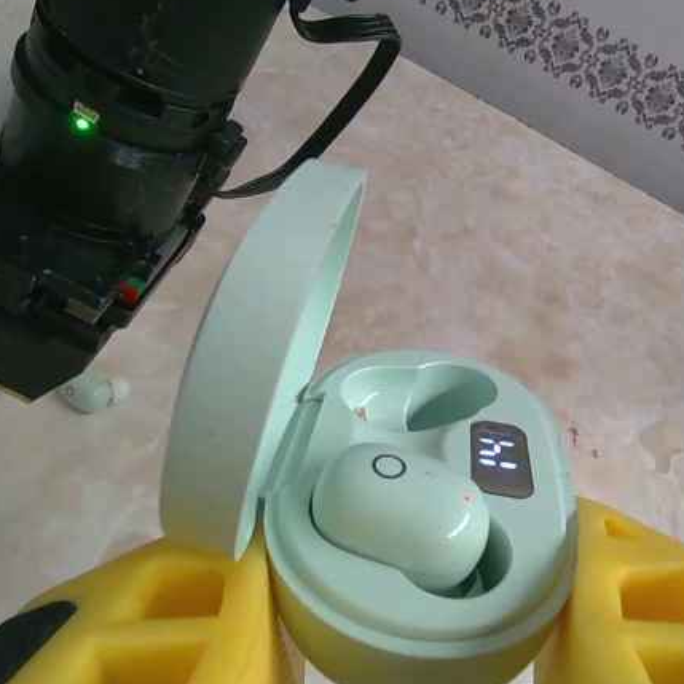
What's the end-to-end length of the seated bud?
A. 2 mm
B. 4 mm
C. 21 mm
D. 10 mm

C

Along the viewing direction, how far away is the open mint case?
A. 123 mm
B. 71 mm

B

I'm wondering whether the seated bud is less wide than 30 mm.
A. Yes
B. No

A

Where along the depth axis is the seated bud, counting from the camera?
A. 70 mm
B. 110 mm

A

